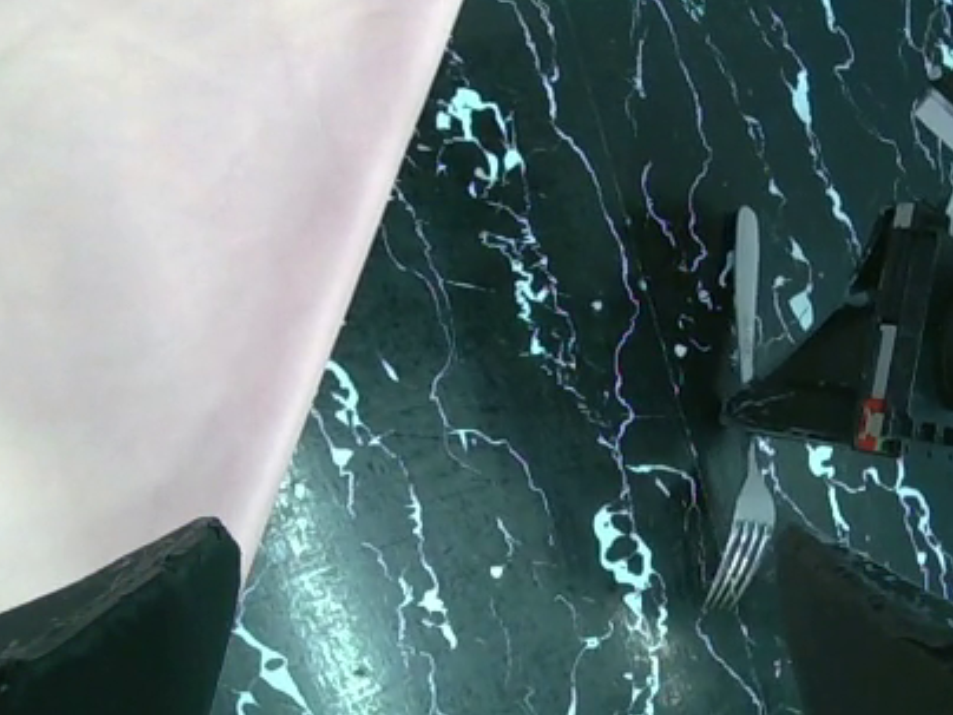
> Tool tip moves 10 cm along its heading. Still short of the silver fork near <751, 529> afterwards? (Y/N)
Y
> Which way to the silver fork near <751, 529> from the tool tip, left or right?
right
